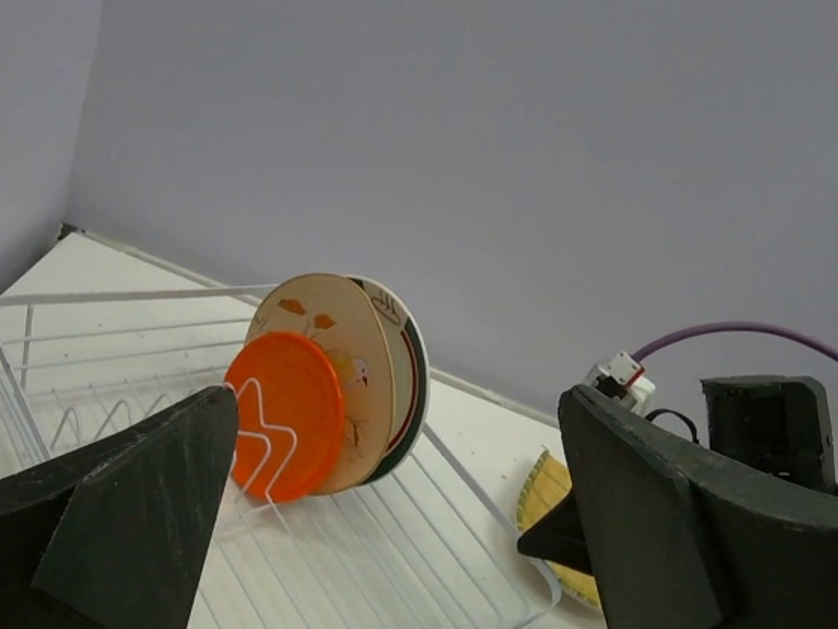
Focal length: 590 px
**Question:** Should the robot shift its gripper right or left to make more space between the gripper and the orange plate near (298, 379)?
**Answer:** right

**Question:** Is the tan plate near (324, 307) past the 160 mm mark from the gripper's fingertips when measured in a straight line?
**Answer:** yes

